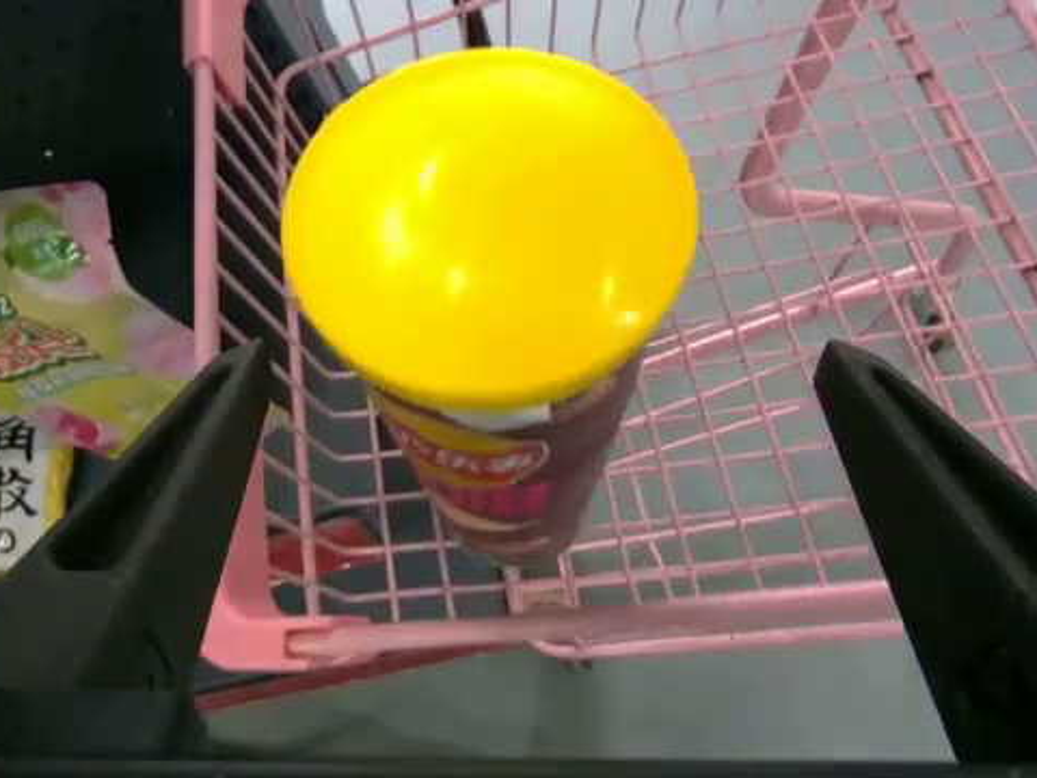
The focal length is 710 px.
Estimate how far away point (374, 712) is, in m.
0.89
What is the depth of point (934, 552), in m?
0.09
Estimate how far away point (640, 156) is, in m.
0.11
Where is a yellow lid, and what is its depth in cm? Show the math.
Location: (491, 217)
Endpoints: (281, 229), (696, 229)
Span in the image = 696 - 281 = 415 px
Actual span ≈ 6.7 cm
Depth = focal length × actual span / span in the image = 710 × 6.7 / 415 = 11.5 cm
